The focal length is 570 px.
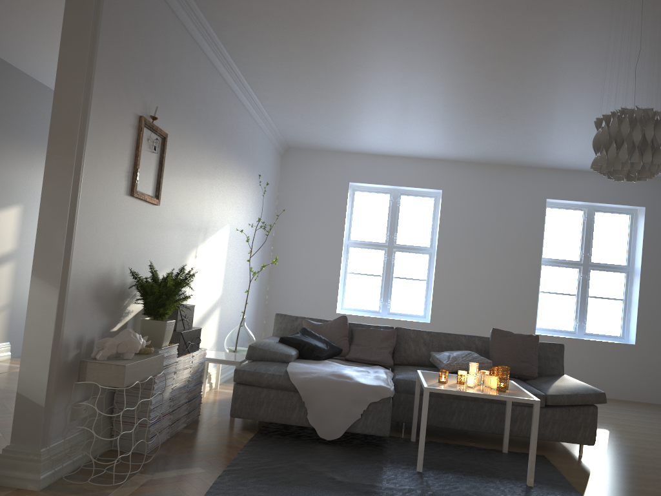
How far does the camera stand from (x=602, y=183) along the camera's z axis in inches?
283

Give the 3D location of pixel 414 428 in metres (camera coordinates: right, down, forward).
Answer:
(0.60, 1.22, 4.08)

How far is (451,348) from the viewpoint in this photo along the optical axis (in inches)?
197

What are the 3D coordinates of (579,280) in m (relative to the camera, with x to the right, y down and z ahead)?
(3.21, 0.30, 7.37)

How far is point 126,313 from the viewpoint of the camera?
11.1ft

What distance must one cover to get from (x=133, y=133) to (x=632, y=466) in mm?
3969

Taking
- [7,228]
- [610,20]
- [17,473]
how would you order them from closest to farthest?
1. [17,473]
2. [610,20]
3. [7,228]

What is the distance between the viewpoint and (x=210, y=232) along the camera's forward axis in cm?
485

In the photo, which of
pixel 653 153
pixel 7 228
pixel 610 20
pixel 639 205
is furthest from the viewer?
pixel 639 205

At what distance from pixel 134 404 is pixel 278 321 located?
2.05m

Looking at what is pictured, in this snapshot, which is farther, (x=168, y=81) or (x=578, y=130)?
(x=578, y=130)

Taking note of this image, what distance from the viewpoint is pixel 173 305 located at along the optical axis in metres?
3.43

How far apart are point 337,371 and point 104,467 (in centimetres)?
165

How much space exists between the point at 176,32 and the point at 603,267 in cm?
599

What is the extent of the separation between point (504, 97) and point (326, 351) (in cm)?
263

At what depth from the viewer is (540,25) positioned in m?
3.56

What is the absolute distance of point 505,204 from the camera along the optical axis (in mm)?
7289

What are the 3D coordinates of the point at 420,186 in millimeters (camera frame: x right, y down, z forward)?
(1164, -905, 7397)

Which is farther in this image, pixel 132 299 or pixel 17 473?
pixel 132 299

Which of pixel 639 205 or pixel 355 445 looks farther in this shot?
pixel 639 205

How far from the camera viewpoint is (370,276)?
7645 mm

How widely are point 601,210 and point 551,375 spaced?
3410mm

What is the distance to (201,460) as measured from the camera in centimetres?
320
